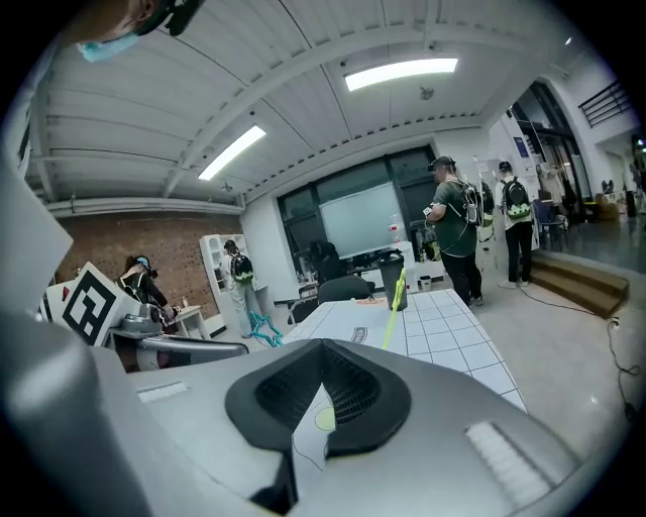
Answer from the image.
**Question:** Range to the dark lidded tumbler at pixel column 386, row 279? [m]
**Answer:** 0.49 metres

**Question:** Distance from camera: which is greater, point column 228, row 317 or point column 351, row 123?
**Answer:** point column 228, row 317

**Question:** Which lies at the greater depth: point column 291, row 186 or point column 388, row 132?
**Answer:** point column 291, row 186

